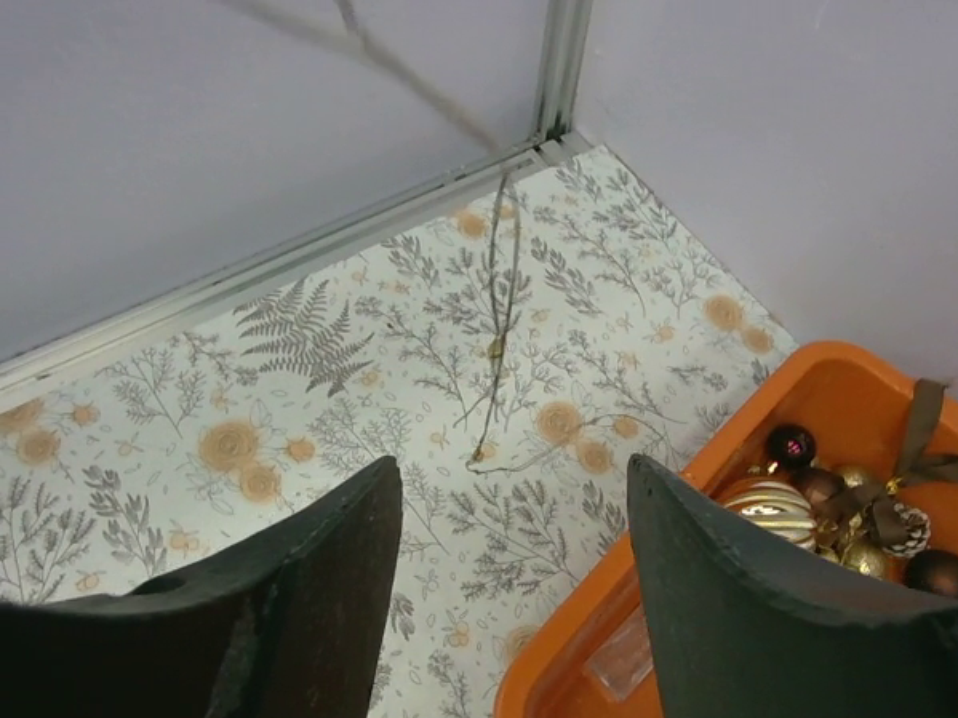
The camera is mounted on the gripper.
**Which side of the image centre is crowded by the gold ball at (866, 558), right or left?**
Right

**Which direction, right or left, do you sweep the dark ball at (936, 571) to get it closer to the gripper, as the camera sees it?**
Left

